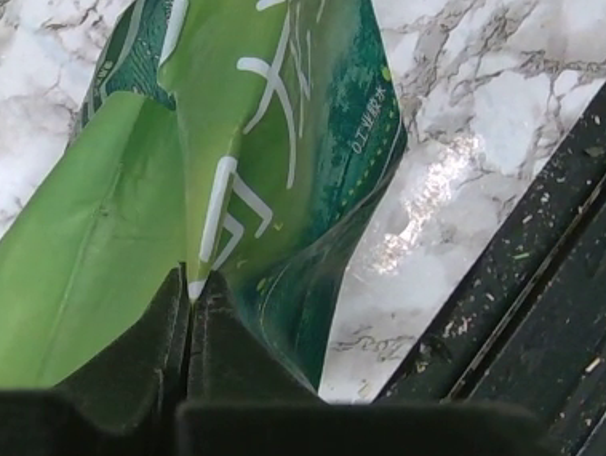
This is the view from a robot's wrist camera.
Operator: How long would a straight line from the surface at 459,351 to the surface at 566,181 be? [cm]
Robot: about 10.6 cm
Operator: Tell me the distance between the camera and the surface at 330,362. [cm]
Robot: about 31.8 cm
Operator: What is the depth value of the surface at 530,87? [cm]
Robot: about 34.5 cm
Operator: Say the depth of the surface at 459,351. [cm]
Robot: about 34.4 cm
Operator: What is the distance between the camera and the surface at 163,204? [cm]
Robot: about 16.0 cm
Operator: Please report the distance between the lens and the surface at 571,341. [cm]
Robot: about 34.2 cm
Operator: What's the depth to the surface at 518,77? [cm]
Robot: about 34.4 cm
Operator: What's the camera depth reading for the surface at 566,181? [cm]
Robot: about 34.8 cm
